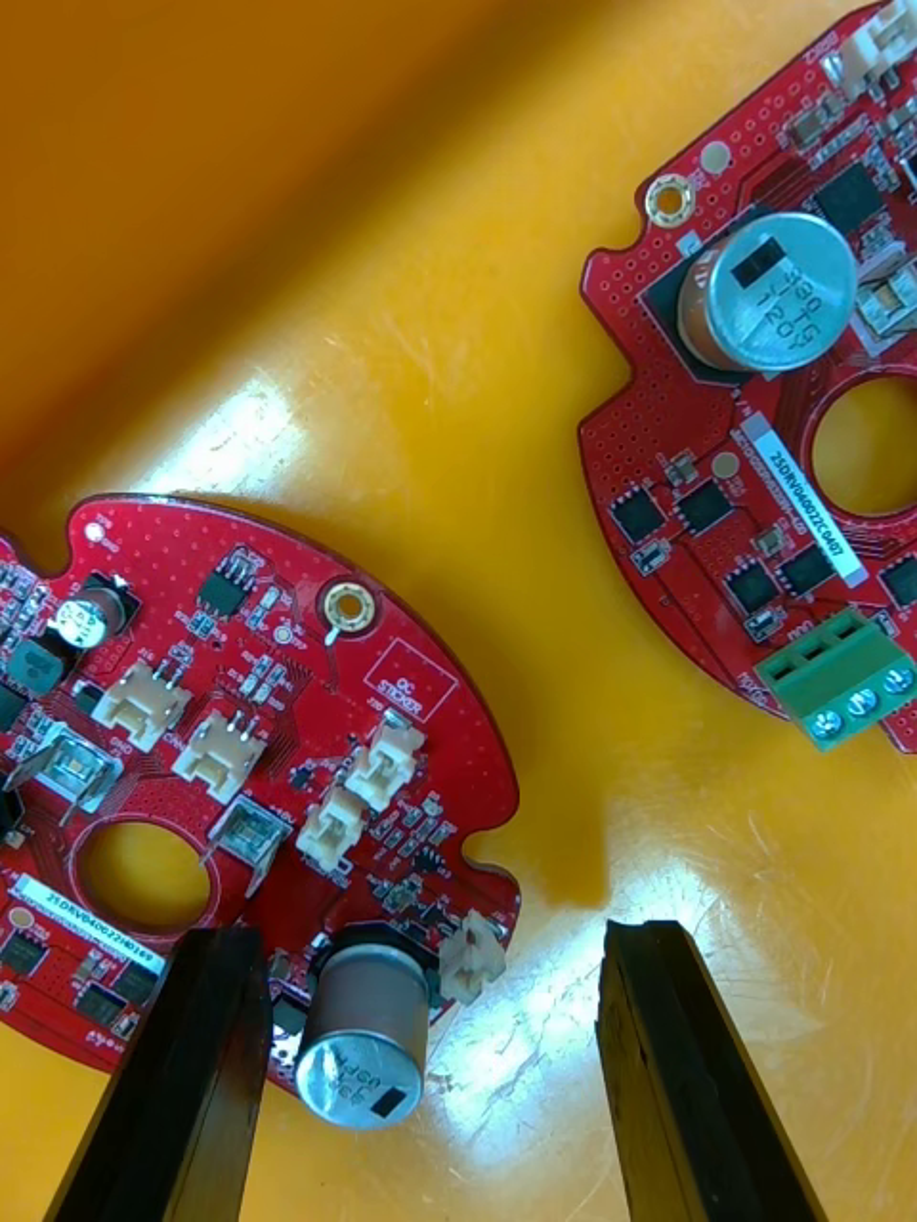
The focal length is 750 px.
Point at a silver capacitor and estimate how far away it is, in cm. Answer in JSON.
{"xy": [365, 1041], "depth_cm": 8.7}
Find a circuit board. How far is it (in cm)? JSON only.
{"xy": [251, 766], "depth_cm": 9.5}
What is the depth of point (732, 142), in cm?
9.1
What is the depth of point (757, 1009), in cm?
12.2
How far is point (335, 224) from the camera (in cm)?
9.7
